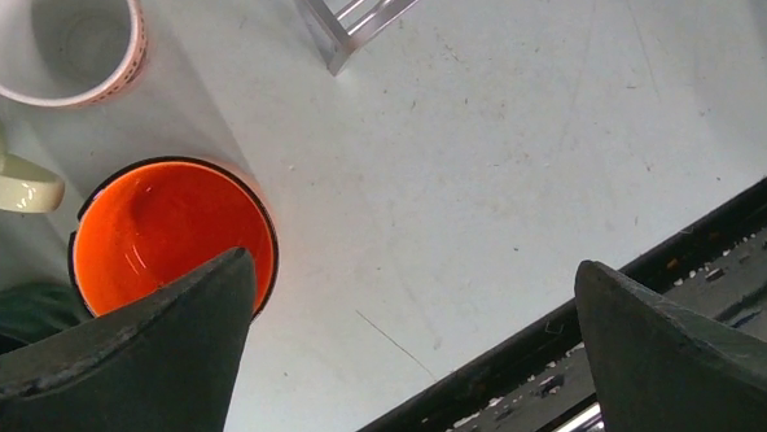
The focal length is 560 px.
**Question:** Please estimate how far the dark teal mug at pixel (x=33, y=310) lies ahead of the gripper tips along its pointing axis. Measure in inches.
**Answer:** 1.8 inches

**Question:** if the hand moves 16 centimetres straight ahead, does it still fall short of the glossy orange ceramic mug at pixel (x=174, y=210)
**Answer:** no

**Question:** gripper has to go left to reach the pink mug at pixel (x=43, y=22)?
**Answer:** yes

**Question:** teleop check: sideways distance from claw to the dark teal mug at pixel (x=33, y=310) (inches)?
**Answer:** left: 7.1 inches

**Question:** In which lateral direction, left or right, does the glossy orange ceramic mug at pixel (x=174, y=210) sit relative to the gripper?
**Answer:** left

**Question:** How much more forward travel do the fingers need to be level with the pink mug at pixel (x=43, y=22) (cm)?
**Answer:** 16.1 centimetres

